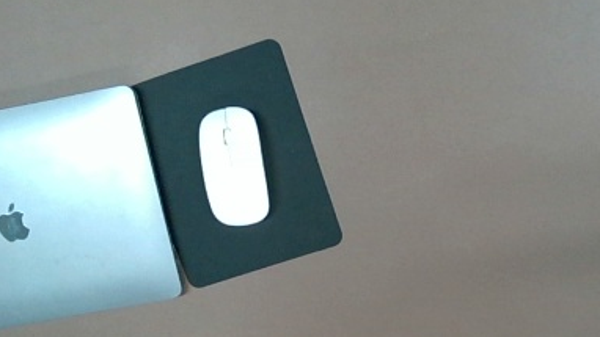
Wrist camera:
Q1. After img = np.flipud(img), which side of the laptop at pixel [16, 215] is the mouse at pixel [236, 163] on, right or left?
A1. right

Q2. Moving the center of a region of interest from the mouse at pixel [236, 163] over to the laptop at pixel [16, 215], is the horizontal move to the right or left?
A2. left

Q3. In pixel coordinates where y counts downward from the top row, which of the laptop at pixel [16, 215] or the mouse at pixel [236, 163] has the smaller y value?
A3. the mouse

